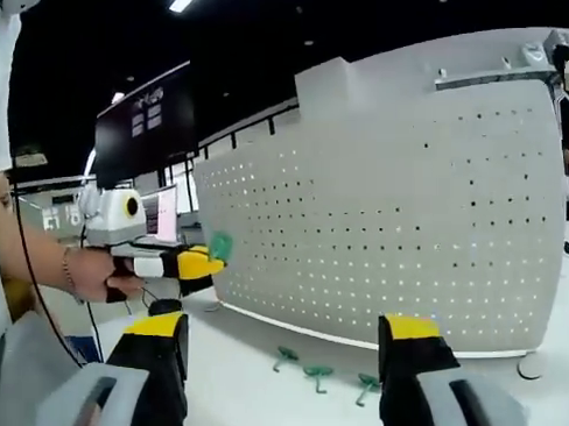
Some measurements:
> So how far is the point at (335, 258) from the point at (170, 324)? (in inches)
12.2 in
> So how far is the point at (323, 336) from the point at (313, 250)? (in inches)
6.7 in
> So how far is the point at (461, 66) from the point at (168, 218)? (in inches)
113.6 in
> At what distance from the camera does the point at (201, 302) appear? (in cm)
64.0 cm
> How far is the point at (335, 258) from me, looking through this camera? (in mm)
373 mm
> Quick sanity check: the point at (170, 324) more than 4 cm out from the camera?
yes
